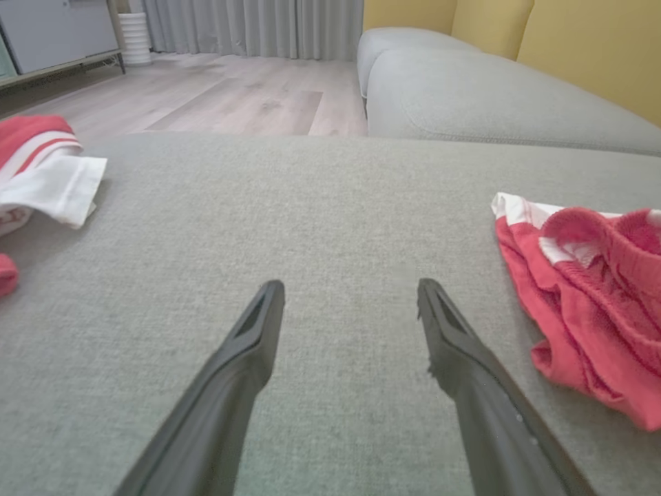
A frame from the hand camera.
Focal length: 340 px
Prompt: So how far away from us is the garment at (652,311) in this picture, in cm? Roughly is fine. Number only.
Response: 13

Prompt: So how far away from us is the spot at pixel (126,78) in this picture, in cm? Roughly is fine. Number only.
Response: 237

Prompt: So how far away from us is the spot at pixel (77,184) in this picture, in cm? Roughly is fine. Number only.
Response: 24

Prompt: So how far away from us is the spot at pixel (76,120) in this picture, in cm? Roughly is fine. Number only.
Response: 160

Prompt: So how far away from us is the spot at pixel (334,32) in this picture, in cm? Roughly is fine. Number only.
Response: 320

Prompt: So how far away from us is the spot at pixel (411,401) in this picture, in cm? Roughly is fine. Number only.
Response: 14

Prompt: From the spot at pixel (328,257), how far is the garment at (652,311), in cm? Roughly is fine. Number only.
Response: 16

